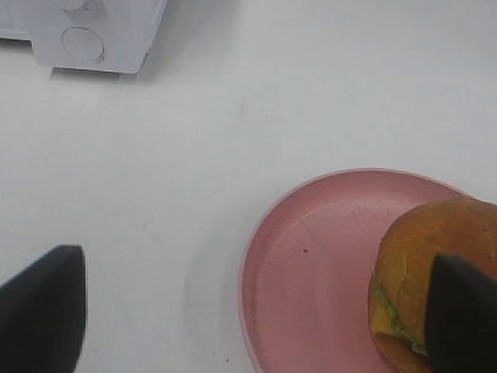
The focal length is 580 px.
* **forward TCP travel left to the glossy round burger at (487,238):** 15 centimeters
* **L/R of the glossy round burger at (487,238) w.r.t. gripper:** right
